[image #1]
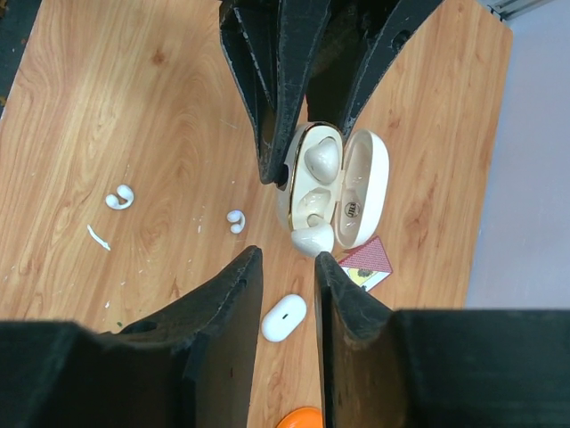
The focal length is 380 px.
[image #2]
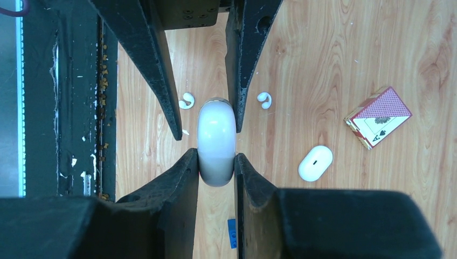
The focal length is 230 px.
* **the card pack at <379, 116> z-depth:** 39 cm
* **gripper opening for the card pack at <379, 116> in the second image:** 7 cm
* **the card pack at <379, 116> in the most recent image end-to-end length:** 9 cm
